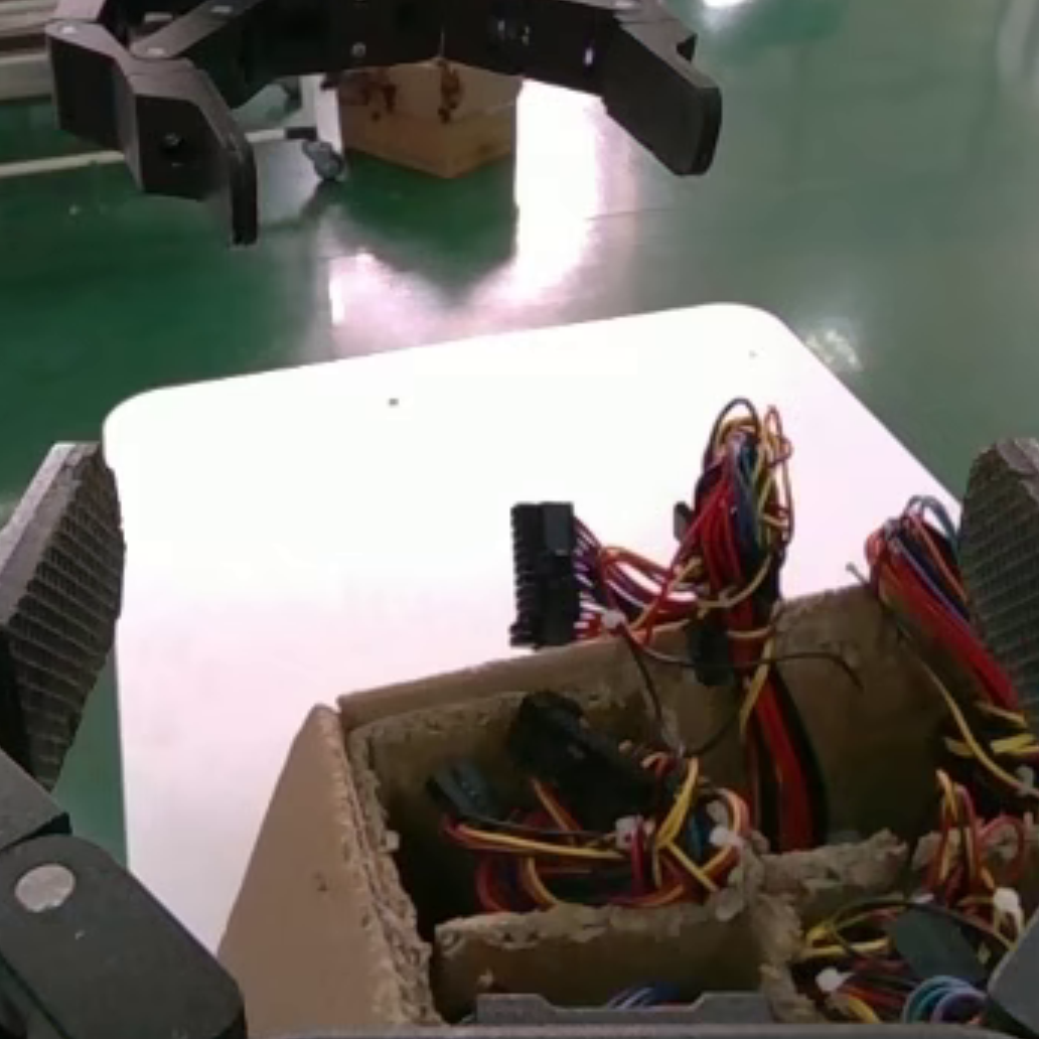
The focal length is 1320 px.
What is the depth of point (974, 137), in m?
3.173
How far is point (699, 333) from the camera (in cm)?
109.9
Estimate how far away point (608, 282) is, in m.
2.645
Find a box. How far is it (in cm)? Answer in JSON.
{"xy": [424, 110], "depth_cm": 307.8}
